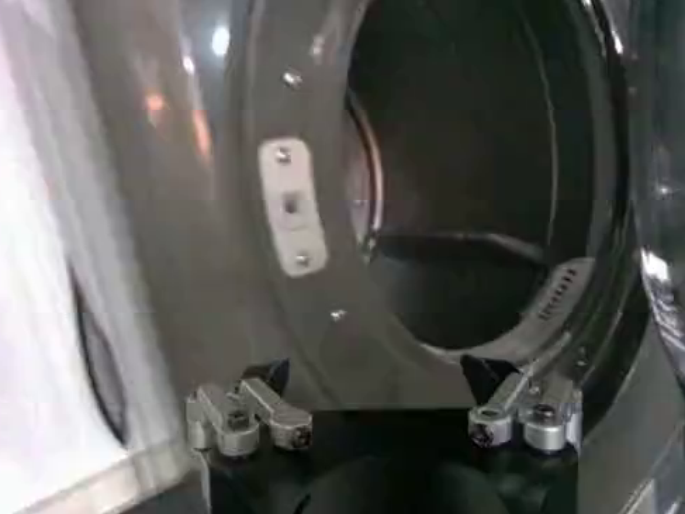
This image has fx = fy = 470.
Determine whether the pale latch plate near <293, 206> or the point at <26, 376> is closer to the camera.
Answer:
pale latch plate near <293, 206>
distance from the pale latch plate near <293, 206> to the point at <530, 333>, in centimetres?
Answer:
34.5
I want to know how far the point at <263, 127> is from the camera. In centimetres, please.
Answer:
26.7
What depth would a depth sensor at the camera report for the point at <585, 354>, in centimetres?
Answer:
49.0
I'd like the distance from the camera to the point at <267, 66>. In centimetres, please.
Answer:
26.4
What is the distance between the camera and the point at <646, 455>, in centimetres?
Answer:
57.0
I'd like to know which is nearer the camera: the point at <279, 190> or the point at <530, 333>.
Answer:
point at <279, 190>
